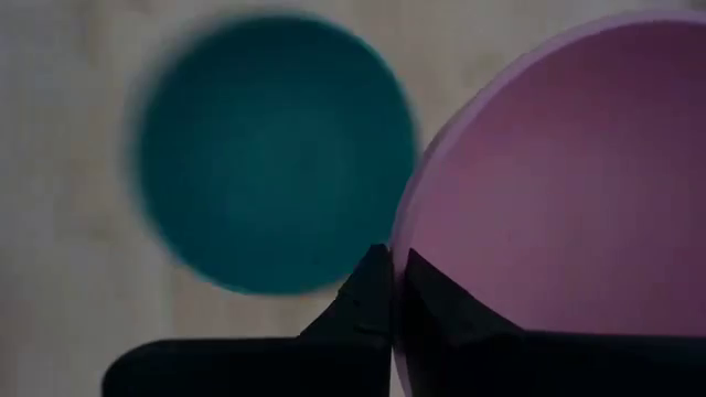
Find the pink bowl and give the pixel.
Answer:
(552,178)

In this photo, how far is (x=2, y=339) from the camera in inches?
11.20

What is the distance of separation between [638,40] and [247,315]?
0.922 ft

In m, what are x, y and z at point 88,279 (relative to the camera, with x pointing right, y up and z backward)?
(-0.216, -0.064, -0.287)

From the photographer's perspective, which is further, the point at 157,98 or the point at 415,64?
the point at 415,64

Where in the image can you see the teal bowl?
[270,149]

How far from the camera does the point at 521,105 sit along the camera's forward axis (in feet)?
0.353

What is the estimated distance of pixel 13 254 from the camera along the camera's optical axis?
0.290m

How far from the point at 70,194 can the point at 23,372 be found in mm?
144

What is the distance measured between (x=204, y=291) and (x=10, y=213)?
17.6cm

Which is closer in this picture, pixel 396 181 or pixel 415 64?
pixel 396 181

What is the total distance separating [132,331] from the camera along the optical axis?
0.929 feet

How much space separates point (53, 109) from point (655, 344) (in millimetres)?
400

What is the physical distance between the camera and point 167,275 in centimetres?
28.6

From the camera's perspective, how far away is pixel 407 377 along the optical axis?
85 millimetres

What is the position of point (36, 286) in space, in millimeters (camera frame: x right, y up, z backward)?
(-258, -69, -288)

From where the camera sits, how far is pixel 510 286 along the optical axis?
12.9cm

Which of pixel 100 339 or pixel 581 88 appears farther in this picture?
pixel 100 339

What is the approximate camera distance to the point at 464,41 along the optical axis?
0.297 m
